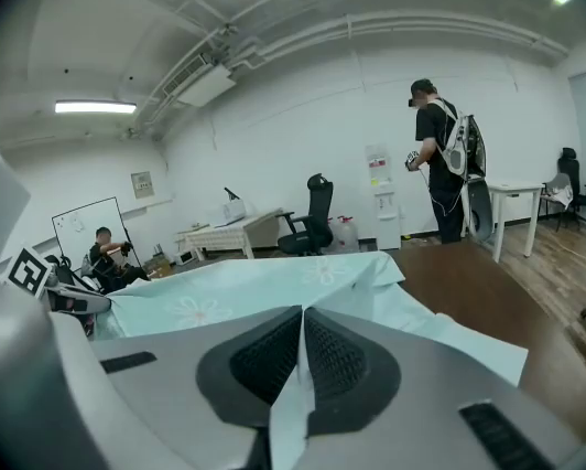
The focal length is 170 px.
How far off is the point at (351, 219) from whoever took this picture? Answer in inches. Its depth is about 75.6 in.
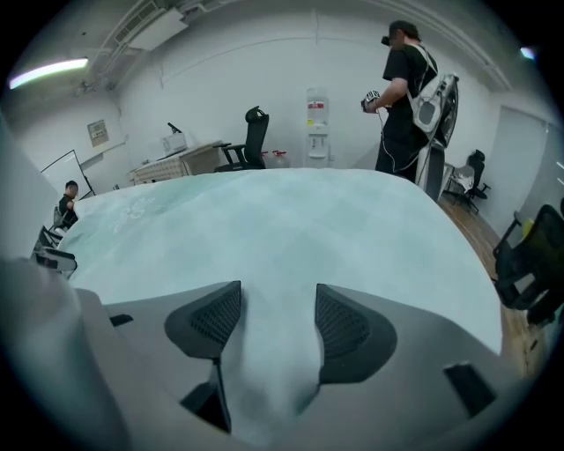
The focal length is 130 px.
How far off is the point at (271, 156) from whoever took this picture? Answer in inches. Its depth is about 66.4 in.
